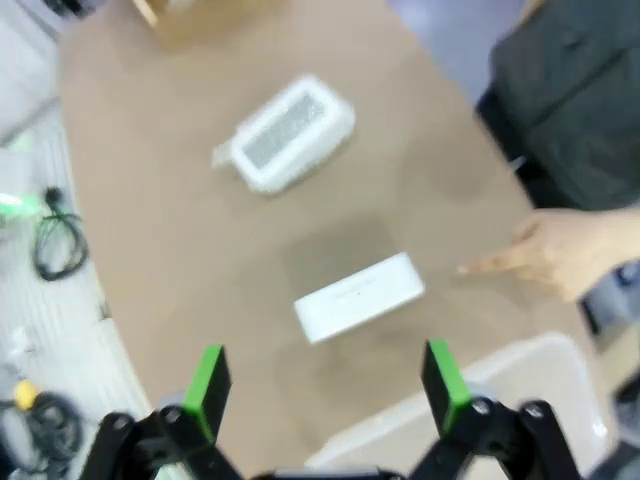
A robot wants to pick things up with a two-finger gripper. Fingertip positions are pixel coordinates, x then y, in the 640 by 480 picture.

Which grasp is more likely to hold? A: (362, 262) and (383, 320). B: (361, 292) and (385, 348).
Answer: A

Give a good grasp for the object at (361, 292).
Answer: [[345, 270], [370, 327]]

